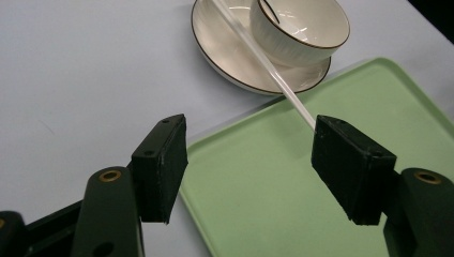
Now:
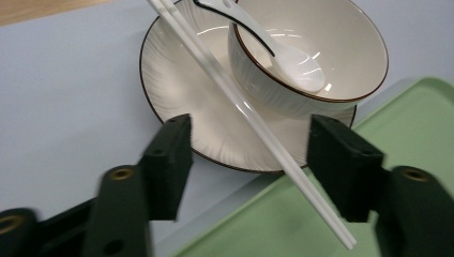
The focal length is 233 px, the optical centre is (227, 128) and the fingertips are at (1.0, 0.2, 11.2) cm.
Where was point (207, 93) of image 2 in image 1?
[230, 48]
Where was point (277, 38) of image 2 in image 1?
[281, 16]
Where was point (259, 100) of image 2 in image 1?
[268, 49]
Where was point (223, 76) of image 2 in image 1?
[245, 34]
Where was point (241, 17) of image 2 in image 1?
out of view
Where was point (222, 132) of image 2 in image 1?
[240, 73]
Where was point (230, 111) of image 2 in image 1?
[246, 59]
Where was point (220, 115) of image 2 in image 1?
[239, 62]
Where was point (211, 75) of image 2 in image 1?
[237, 32]
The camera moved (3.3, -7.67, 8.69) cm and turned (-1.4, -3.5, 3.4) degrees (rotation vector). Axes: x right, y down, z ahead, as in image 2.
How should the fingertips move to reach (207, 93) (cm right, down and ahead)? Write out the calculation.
In image 1: (230, 48)
Lens distortion: small
Without the rotation = (230, 48) rotated by (1.4, 3.5, -3.4) degrees = (239, 41)
Disparity in y = 41 - 93 = -52 px
Pixels from centre = 41 - 128 = -87 px
Depth = (focal length * move down - pixels from centre * move ahead) / disparity = (233 * (-7.67) - (-87) * 8.69) / (-52) = (-1787.11 - (-756.03)) / (-52) = -1031.08 / (-52) = 19.8 cm
Right of the camera = (x - centre x) * depth / focal length = (207 - 227) * 19.8 / 233 = -1.7 cm
Down from the camera = (y - centre y) * depth / focal length = (93 - 128) * 19.8 / 233 = -3.0 cm
From the fingertips = (right, down, depth) - fingertips = (-1.7, -3.0, 19.8) - (1.0, 0.2, 11.2) = (-2.7, -3.2, 8.6) cm
Would closing now pinch that exact spot? no
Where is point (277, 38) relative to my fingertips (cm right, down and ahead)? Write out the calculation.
In image 1: (281, 16)
Lens distortion: small
Without the rotation = (281, 16) rotated by (1.4, 3.5, -3.4) degrees = (290, 4)
Disparity in y = 4 - 38 = -34 px
Pixels from centre = 4 - 128 = -124 px
Depth = (focal length * move down - pixels from centre * move ahead) / disparity = (233 * (-7.67) - (-124) * 8.69) / (-34) = (-1787.11 - (-1077.56)) / (-34) = -709.55 / (-34) = 20.9 cm
Right of the camera: about 4.6 cm
Down from the camera: about -8.2 cm
From the fingertips = (right, down, depth) - fingertips = (4.6, -8.2, 20.9) - (1.0, 0.2, 11.2) = (3.6, -8.4, 9.7) cm
Would closing now pinch that exact spot? no
